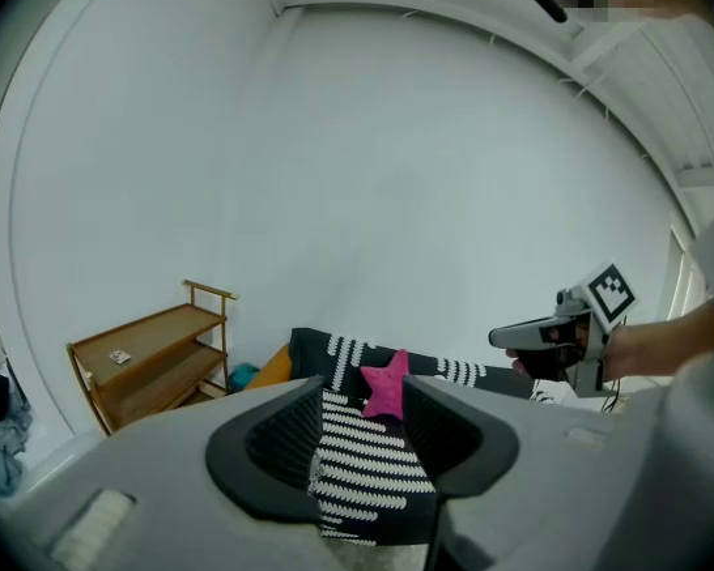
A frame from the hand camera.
Operator: Along the viewing direction, how far away is the spot at pixel column 232, row 264? In cm, please. Roughly is fine.
Robot: 105 centimetres
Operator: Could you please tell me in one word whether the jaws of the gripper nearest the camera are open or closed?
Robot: Open
Operator: Need depth of the spot at pixel column 530, row 275 from the camera. In cm, please. Roughly is fine.
Robot: 90 centimetres
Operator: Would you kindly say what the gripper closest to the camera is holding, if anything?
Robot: It doesn't appear to be holding anything.
Operator: Estimate the camera's range to the spot at pixel column 430, row 301. In cm, please. Roughly is fine.
Robot: 99 centimetres
Operator: Range to the spot seen at column 358, row 459? In cm, please. Roughly is fine.
Robot: 64 centimetres
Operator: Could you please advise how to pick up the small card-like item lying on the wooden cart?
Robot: Pinch it gently by its edges.
